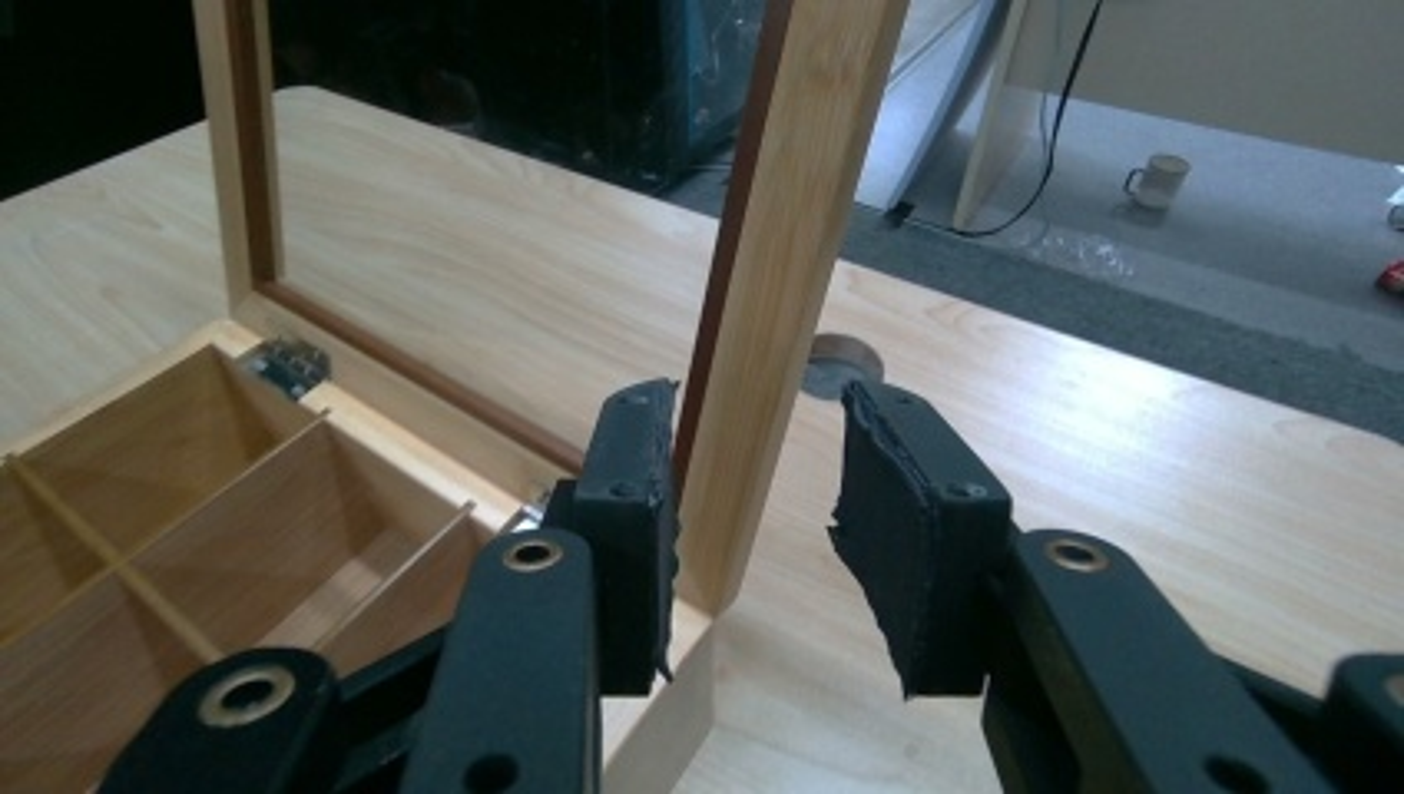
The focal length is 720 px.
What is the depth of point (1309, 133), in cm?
120.1
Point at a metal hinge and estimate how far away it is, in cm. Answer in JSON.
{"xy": [286, 362], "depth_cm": 25.9}
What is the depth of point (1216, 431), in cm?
32.5
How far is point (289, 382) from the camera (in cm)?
25.3
